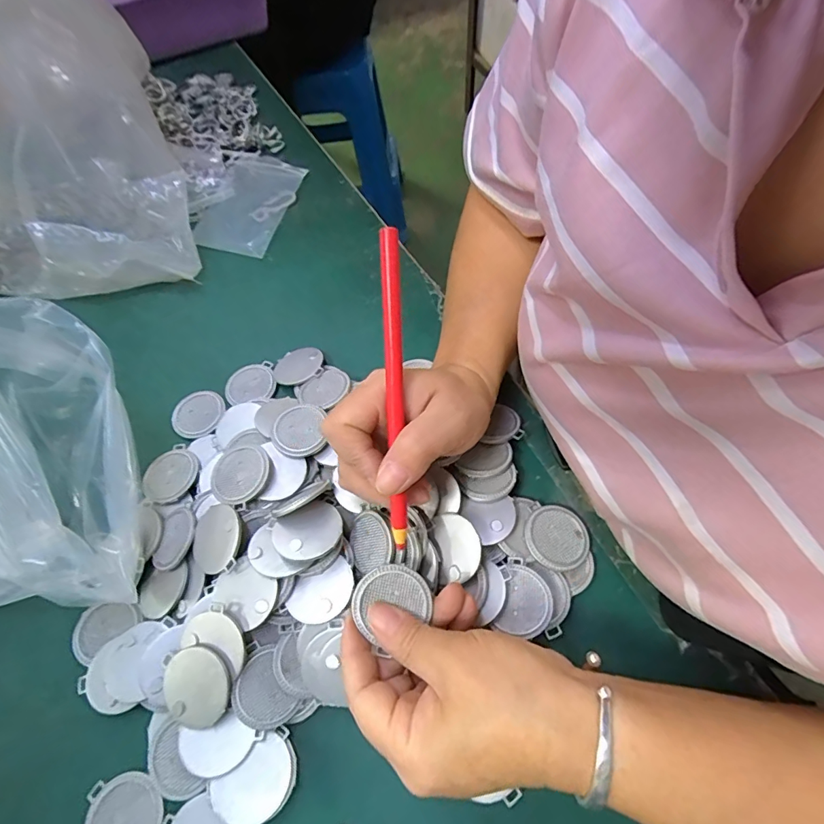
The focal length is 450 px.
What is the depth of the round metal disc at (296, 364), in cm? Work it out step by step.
Opposite edges: (274, 378), (322, 352)
Real size parallel to the image plane: about 4.4 cm
Size in the image = sqrt((322 - 274)^2 + (378 - 352)^2) = 55 px
Depth = focal length * real size / size in the image = 450 * 4.4 / 55 = 36.0 cm
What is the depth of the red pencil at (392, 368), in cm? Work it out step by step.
Opposite edges: (388, 226), (400, 550)
Real size parallel to the image plane: about 16.5 cm
Size in the image = sqrt((400 - 388)^2 + (550 - 226)^2) = 324 px
Depth = focal length * real size / size in the image = 450 * 16.5 / 324 = 22.9 cm
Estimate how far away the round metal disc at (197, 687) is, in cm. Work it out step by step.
Opposite edges: (197, 645), (197, 729)
Real size parallel to the image plane: about 4.6 cm
Size in the image = 729 - 645 = 84 px
Depth = focal length * real size / size in the image = 450 * 4.6 / 84 = 24.6 cm
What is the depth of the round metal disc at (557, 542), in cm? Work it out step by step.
Opposite edges: (557, 505), (557, 571)
Real size parallel to the image plane: about 4.2 cm
Size in the image = 571 - 505 = 66 px
Depth = focal length * real size / size in the image = 450 * 4.2 / 66 = 28.6 cm
